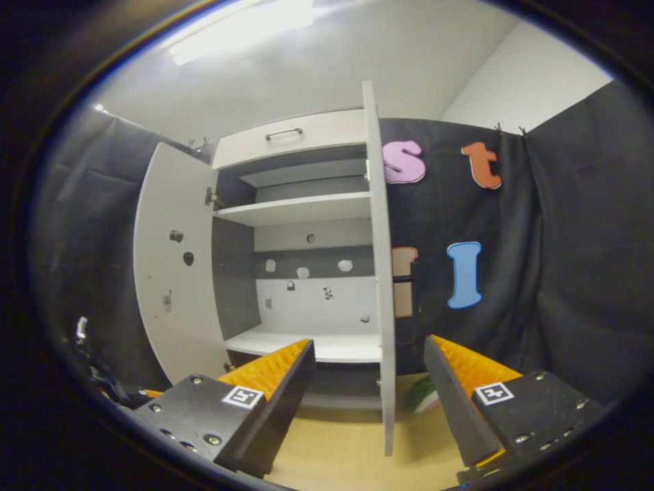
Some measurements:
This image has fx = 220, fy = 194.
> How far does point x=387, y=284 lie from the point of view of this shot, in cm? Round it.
23 cm
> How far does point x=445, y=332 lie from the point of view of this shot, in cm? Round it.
80 cm
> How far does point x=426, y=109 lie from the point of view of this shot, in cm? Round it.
189 cm
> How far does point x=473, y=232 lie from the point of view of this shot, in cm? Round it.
78 cm
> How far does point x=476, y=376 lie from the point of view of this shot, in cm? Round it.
7 cm
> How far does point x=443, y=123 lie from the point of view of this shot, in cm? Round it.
81 cm
